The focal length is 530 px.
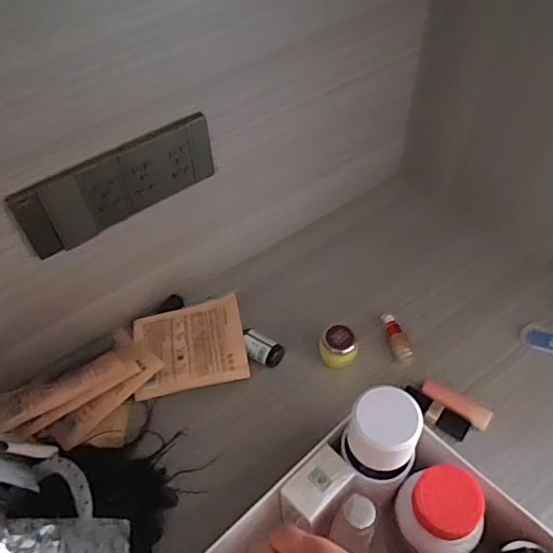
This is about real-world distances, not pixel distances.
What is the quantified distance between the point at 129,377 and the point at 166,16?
1.292 ft

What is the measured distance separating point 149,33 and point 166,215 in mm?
199

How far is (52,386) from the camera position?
55.0cm

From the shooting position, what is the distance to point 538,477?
0.532m

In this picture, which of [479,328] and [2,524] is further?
[479,328]

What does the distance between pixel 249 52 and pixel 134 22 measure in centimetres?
12.9

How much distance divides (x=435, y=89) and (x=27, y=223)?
46.8 centimetres

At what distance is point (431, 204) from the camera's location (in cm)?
66.4

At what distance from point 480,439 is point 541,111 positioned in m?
0.345

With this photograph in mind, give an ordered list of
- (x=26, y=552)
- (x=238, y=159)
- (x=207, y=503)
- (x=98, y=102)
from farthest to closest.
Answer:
(x=238, y=159) → (x=98, y=102) → (x=207, y=503) → (x=26, y=552)

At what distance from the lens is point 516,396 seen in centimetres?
58.3

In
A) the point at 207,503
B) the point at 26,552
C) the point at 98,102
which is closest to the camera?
the point at 26,552

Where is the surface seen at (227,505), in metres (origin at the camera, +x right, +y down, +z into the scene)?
(-0.046, 0.218, 0.505)

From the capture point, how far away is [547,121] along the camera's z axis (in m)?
0.544

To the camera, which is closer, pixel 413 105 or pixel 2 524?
pixel 2 524

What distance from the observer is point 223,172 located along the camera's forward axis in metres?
0.635

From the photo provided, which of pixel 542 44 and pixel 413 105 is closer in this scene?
pixel 542 44

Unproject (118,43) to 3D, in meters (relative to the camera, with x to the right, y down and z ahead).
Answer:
(-0.169, -0.250, 0.569)

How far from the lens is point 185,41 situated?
59.3 centimetres

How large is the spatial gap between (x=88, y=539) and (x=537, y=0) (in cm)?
64.3

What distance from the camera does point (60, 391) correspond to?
53.6 cm

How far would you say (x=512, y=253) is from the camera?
63.6 cm

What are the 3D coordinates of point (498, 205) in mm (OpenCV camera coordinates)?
(260, -84, 619)
